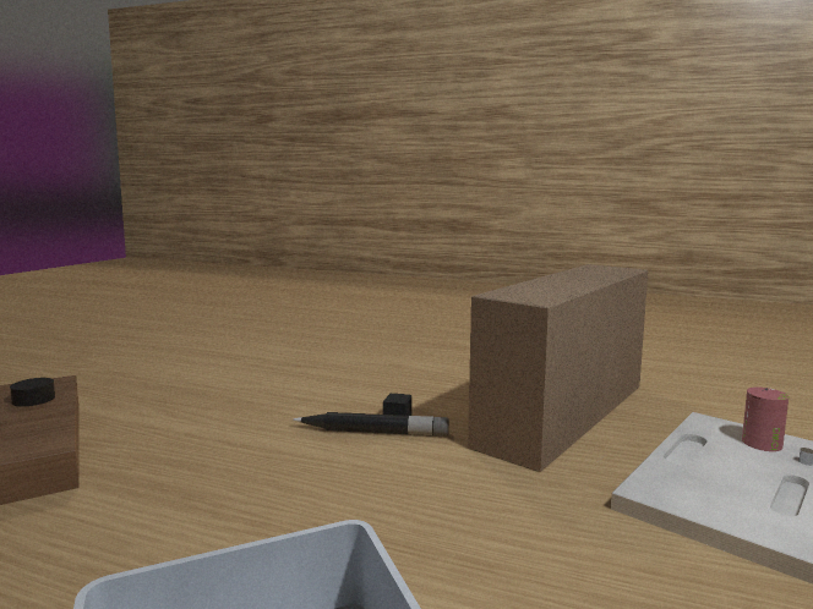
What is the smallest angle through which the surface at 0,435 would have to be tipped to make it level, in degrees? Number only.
0
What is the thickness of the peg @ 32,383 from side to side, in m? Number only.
0.026
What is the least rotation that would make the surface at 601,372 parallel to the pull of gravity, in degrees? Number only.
0
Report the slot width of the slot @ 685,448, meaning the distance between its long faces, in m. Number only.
0.016
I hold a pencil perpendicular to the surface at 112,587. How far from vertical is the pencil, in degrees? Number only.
90
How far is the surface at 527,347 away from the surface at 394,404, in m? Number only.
0.125
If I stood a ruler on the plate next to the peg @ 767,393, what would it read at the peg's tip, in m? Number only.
0.035
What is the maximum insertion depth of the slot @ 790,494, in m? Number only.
0.005
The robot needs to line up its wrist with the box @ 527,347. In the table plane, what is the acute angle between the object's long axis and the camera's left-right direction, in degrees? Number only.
51
